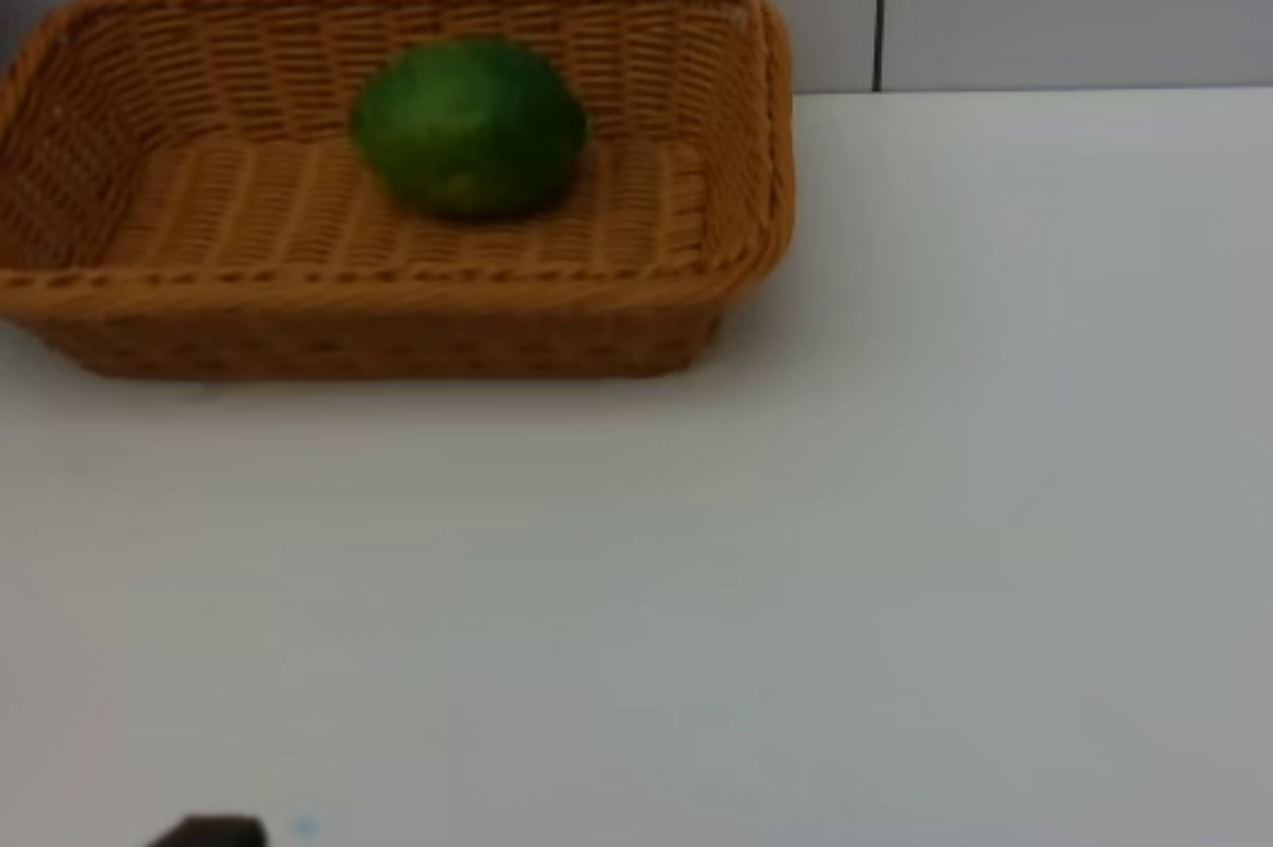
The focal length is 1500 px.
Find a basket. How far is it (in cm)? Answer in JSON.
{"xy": [390, 333], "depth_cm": 52.4}
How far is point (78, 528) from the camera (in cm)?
50.8
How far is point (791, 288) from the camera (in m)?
0.599
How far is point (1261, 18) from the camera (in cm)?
67.0
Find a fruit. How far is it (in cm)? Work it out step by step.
Position in the image: (466, 122)
Opposite edges: (350, 128), (588, 128)
Size in pixels = 588 - 350 = 238 px
Actual size ≈ 9.2 cm
Distance = focal length * actual size / size in pixels = 1500 * 9.2 / 238 = 58.0 cm
